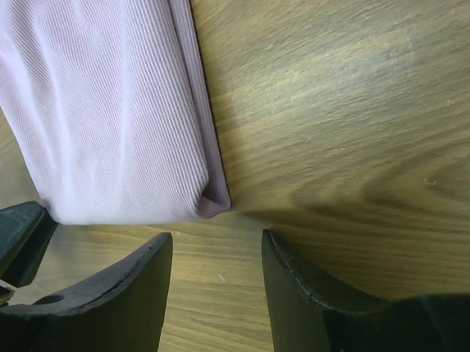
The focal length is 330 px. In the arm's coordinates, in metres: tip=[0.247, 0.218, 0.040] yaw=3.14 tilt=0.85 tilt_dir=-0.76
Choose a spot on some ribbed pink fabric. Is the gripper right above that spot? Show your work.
Ribbed pink fabric: pixel (98, 78)
Going straight down, the gripper lands at: (238, 228)
Offset right in the picture ~ -0.086 m
Offset up in the picture ~ 0.072 m
Picture right, in the arm's axes = (cos(yaw), sin(yaw)) = (cos(3.14), sin(3.14)) = (-1.000, 0.002)
Picture up, in the arm's axes = (-sin(yaw), cos(yaw)) = (-0.002, -1.000)
Move = offset right * picture right + offset up * picture up = -0.086 * (-1.000, 0.002) + 0.072 * (-0.002, -1.000) = (0.086, -0.072) m
Goal = tip + move = (0.247, 0.218) + (0.086, -0.072) = (0.333, 0.146) m
Length of the move = sqrt(0.086**2 + (-0.072)**2) = 0.112 m
Lined up (within 0.02 m)? 0.112 >= 0.02, so no
